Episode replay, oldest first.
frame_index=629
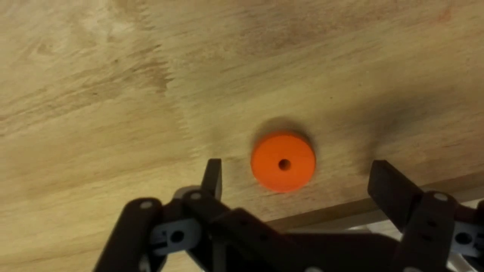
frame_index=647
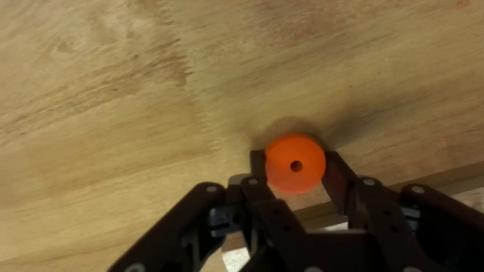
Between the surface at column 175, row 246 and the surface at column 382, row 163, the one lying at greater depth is the surface at column 382, row 163.
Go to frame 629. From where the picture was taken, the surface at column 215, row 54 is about 15.4 cm away.
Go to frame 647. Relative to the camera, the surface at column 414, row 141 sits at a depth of 16.5 cm.
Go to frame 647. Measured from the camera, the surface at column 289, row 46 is 15.3 cm away.
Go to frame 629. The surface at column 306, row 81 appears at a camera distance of 15.5 cm.
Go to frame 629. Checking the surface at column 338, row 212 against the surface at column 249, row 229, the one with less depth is the surface at column 249, row 229.
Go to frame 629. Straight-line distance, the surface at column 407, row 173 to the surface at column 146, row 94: 16.2 cm.
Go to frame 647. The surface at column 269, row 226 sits 8.9 cm from the camera.
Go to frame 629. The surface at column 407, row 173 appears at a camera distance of 16.7 cm.
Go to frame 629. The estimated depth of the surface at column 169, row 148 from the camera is 17.2 cm.
